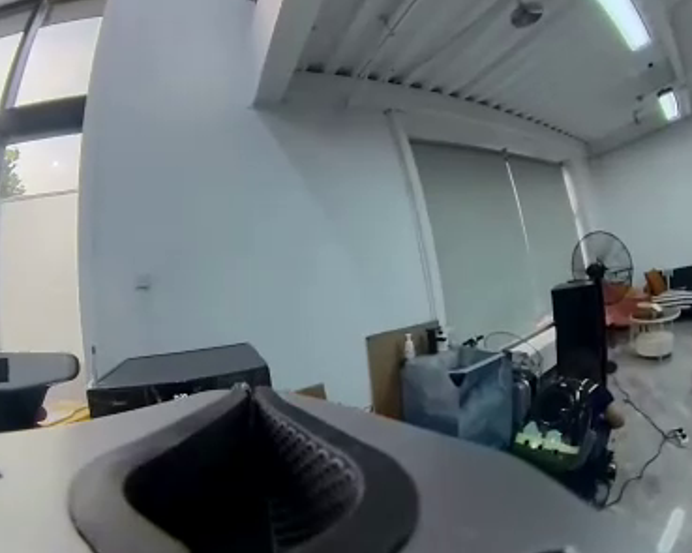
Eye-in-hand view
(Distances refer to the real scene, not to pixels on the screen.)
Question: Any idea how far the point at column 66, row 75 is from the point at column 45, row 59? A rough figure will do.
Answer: approximately 0.4 m

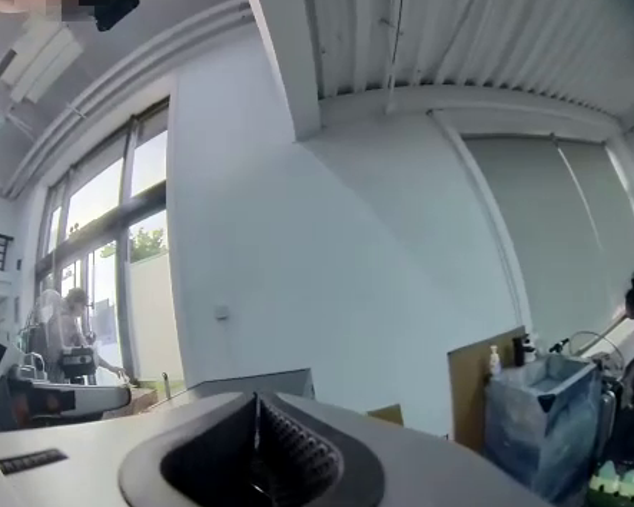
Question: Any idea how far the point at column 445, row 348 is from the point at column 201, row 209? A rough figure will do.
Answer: approximately 1.9 m

